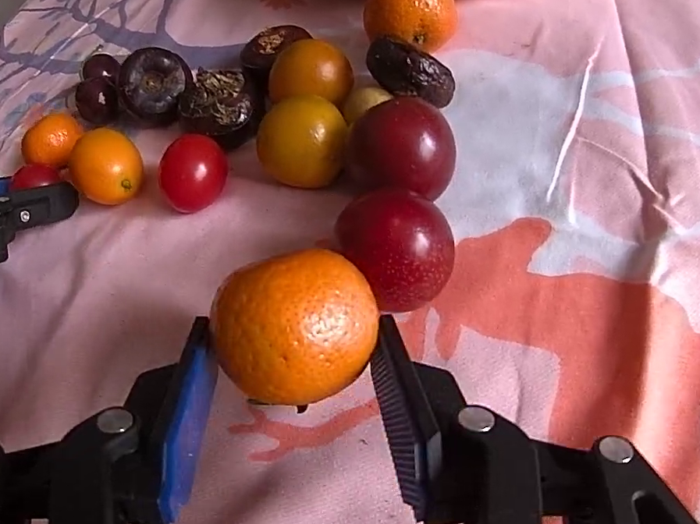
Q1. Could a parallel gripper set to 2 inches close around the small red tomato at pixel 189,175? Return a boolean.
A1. True

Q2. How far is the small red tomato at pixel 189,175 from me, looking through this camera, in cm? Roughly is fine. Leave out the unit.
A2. 19

